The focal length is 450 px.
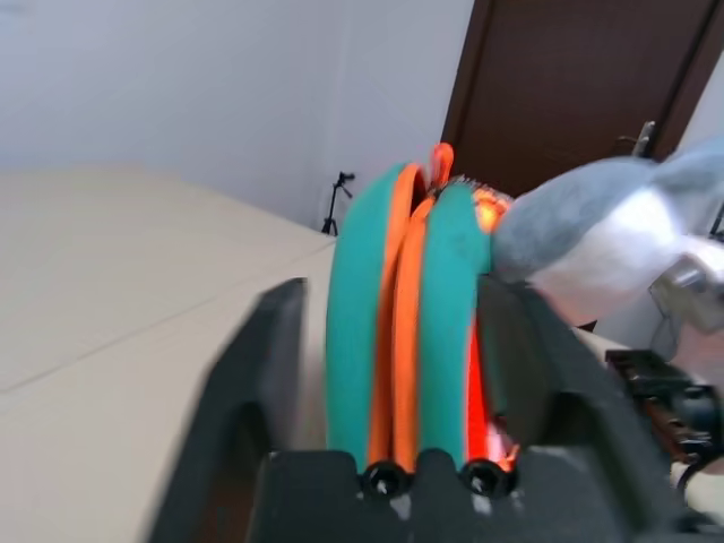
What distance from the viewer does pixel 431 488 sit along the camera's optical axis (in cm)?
5.8

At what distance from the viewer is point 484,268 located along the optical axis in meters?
0.195

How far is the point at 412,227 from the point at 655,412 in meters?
0.165

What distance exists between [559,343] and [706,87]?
7.468 feet

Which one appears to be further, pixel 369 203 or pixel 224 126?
pixel 224 126

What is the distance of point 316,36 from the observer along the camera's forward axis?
6.522ft

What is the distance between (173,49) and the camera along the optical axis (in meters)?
1.353

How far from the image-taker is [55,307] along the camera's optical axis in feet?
1.549

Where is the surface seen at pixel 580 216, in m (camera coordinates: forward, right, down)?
(0.174, 0.085, -0.022)

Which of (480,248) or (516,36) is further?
(516,36)

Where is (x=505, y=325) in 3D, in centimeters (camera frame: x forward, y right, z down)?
(10.4, 3.3, 1.2)

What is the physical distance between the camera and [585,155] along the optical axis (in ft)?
6.738

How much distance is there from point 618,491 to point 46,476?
362 mm

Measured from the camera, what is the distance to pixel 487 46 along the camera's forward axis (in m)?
2.022

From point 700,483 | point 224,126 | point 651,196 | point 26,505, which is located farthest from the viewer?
point 224,126

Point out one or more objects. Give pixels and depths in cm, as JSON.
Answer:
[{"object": "dark door", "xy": [565, 89], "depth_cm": 197.3}, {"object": "backpack", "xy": [407, 273], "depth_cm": 18.9}]

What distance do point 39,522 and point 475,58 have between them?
2.239 metres

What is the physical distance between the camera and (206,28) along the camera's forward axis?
1439mm
